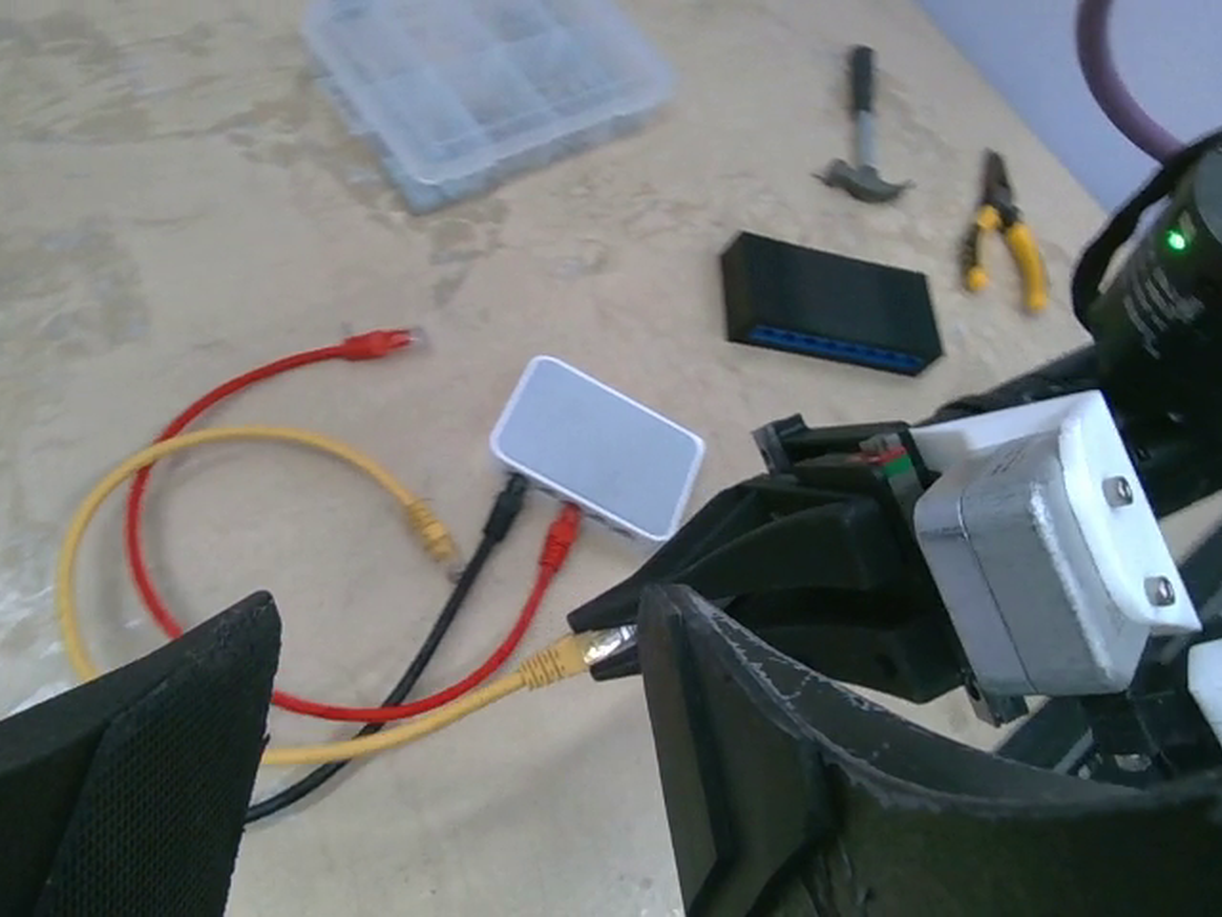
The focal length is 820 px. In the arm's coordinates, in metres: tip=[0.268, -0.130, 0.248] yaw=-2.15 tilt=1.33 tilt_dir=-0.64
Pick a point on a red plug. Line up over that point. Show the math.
Red plug: pixel (371, 344)
Going straight down, the gripper lands at: (361, 766)
Error right in the picture ≈ -0.014 m
Error up in the picture ≈ 0.204 m
Picture right, in the arm's axes = (cos(yaw), sin(yaw)) = (cos(-2.15), sin(-2.15)) = (-0.547, -0.837)
Picture up, in the arm's axes = (-sin(yaw), cos(yaw)) = (0.837, -0.547)
Move = error right × picture right + error up × picture up = -0.014 × (-0.547, -0.837) + 0.204 × (0.837, -0.547) = (0.178, -0.100) m
Target = tip + move = (0.268, -0.130) + (0.178, -0.100) = (0.446, -0.230) m
Distance to move = √(0.178² + (-0.100)²) = 0.204 m
Already lined up (within 0.02 m)? 0.204 ≥ 0.02, so no
